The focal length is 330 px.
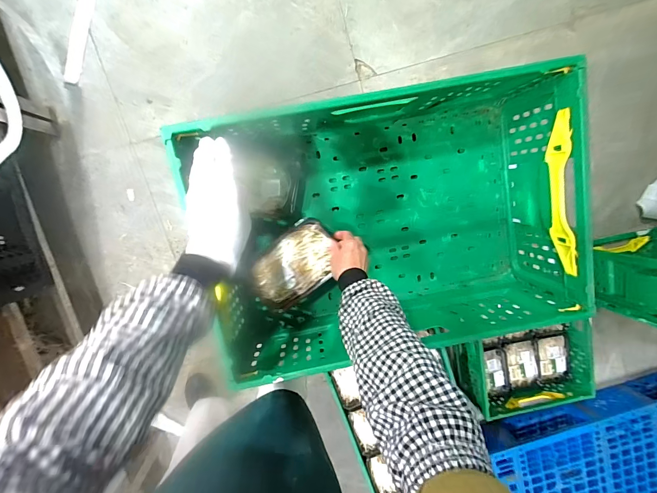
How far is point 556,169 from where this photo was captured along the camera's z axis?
550mm

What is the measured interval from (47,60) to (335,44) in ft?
3.155

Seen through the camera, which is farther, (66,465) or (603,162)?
(603,162)

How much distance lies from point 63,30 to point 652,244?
8.087 ft

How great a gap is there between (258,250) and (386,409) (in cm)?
42.5

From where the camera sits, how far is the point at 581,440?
4.481 ft

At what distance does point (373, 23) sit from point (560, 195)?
960 mm

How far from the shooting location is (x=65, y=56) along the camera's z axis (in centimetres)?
109.5

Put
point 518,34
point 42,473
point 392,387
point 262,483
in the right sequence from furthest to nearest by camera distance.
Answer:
1. point 518,34
2. point 262,483
3. point 392,387
4. point 42,473

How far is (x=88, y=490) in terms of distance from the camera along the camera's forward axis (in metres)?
0.238

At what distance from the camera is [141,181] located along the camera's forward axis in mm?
1162

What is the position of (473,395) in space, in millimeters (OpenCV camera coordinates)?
(543, 557, 1219)

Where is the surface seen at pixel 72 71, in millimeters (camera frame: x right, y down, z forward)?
(-867, -593, 1103)

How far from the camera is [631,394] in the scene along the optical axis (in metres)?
1.552

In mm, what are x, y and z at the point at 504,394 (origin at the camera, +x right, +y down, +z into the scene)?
(680, 571, 1258)

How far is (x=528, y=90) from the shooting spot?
0.593m

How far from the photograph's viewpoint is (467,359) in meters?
1.242

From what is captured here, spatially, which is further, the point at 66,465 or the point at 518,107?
the point at 518,107

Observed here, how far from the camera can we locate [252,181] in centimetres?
56.2

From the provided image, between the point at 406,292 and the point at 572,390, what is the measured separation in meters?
1.046

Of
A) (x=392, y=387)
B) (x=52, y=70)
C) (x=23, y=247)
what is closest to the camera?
(x=392, y=387)

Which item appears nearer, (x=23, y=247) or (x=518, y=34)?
(x=23, y=247)

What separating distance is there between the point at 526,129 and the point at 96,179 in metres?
1.301
